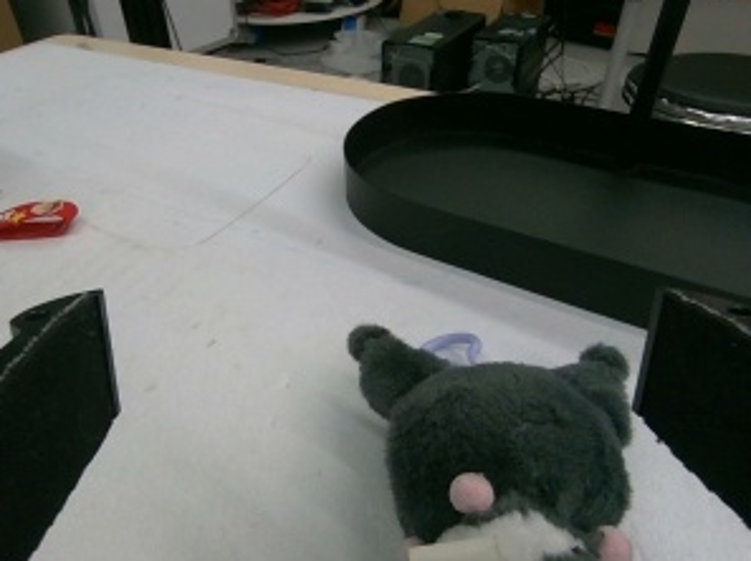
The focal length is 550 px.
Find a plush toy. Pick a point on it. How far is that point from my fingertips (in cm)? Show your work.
Where the fingertips would meet: at (358, 319), depth ≈ 11.2 cm
Plush toy: at (506, 433), depth ≈ 13.5 cm
Ahead = object depth - fingertip depth = 13.5 - 11.2 = 2.3 cm
Right of the fingertips ≈ 3.8 cm
Down from the fingertips ≈ 2.9 cm
Total distance = sqrt(ahead^2 + right^2 + down^2) = sqrt(2.3^2 + 3.8^2 + 2.9^2) = 5.3 cm
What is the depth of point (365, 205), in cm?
29.7
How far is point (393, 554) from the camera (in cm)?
16.7
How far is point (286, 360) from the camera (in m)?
0.232
